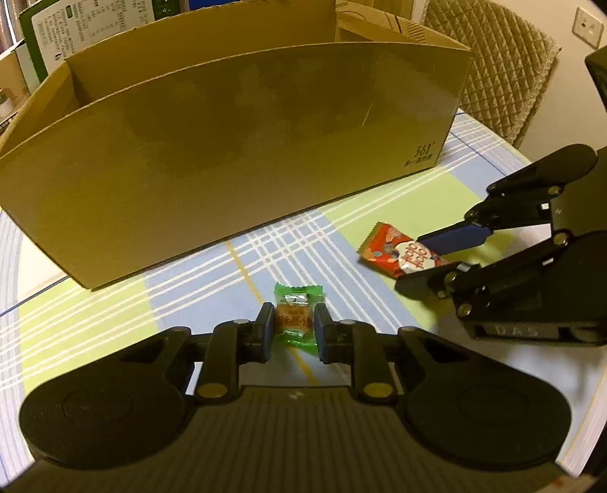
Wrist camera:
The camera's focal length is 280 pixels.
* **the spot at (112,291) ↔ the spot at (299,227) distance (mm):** 153
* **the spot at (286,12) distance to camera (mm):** 253
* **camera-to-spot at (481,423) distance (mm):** 41
